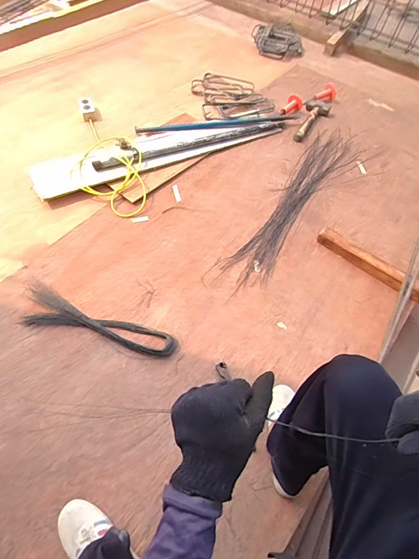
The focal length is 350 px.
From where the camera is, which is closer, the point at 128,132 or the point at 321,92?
the point at 128,132

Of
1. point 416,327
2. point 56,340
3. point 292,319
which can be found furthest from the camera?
point 416,327

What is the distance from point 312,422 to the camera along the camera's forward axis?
53.7 cm

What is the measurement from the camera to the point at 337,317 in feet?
3.618

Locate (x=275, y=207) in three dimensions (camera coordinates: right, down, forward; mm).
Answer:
(251, -272, 1332)

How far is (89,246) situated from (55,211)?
205 millimetres

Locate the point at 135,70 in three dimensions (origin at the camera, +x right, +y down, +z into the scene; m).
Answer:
(-0.399, -1.136, 1.913)

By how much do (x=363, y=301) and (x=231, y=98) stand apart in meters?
1.212

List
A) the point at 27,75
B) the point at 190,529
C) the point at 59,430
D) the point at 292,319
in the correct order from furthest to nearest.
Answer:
the point at 27,75, the point at 292,319, the point at 59,430, the point at 190,529

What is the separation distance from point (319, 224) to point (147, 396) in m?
0.867

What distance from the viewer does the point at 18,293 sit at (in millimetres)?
1029

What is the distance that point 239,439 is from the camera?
14.15 inches

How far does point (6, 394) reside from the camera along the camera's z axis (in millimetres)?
884

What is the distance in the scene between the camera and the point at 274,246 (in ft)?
4.013

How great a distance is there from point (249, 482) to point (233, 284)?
1.793 ft

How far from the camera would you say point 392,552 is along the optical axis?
42.8 cm

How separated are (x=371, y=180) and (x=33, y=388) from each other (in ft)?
4.804

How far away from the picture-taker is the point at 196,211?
1.281 meters

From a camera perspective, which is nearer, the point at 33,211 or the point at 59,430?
the point at 59,430

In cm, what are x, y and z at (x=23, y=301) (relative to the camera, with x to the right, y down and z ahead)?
(-53.4, 6.5, 101.5)

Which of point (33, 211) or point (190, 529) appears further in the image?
point (33, 211)

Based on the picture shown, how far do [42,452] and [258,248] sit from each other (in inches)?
33.43

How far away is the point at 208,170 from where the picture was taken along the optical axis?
56.55 inches
